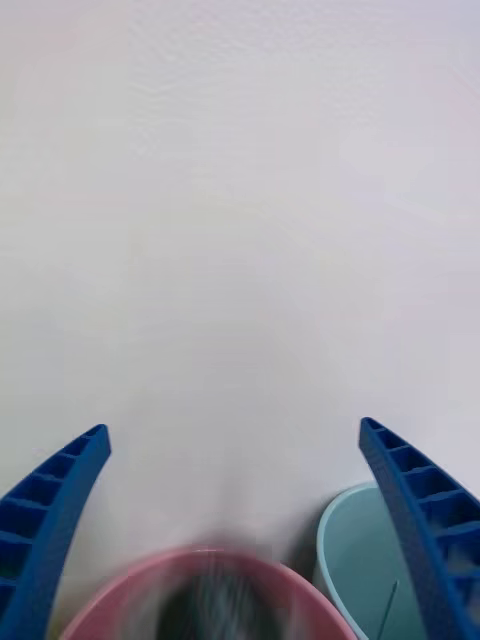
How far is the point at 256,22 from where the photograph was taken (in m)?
0.177

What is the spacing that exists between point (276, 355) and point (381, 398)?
113mm

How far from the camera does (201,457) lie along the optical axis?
242 millimetres

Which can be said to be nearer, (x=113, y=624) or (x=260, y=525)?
(x=113, y=624)

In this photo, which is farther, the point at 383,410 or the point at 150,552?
the point at 383,410

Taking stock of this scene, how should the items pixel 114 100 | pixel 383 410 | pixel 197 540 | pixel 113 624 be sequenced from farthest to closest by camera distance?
pixel 383 410
pixel 197 540
pixel 113 624
pixel 114 100

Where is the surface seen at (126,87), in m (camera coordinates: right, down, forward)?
(-0.047, -0.098, 0.162)

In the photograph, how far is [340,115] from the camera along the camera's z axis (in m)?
0.209

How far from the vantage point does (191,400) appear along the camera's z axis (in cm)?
22.5

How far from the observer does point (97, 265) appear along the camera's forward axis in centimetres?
17.9

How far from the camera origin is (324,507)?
31.8 cm

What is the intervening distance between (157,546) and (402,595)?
0.814 feet

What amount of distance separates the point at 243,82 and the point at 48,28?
0.082m

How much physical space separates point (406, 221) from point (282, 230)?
9.4 cm

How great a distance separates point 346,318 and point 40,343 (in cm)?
18.0

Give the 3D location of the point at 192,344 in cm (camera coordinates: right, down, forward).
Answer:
(-2.5, 1.2, 21.4)

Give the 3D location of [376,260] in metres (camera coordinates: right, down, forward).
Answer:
(0.089, -0.040, 0.253)

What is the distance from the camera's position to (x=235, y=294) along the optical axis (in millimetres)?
215

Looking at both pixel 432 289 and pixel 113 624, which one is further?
pixel 432 289

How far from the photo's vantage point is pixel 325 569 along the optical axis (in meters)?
0.258

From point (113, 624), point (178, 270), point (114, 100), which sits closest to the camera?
point (114, 100)

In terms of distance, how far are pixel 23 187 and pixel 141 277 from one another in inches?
2.40

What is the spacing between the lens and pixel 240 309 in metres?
0.220
